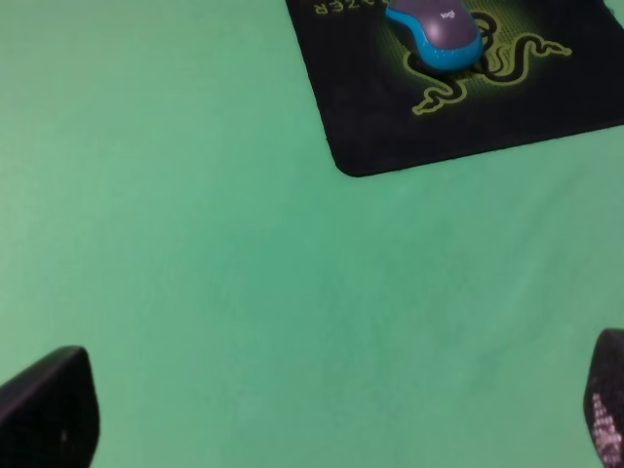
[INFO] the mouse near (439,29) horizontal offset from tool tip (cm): 10 to the right
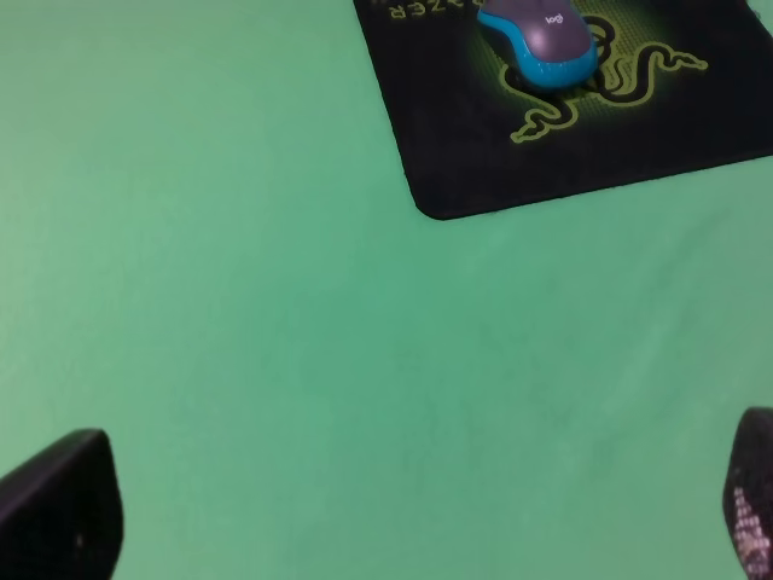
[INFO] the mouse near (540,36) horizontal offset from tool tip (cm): 10 to the right
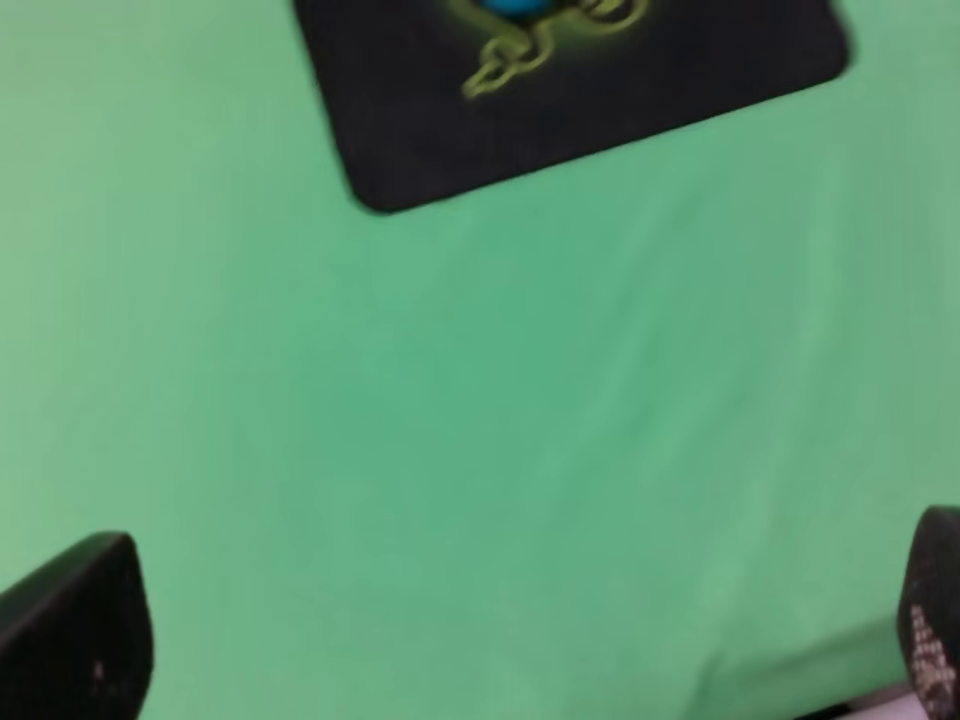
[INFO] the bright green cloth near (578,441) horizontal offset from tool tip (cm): 4 to the right
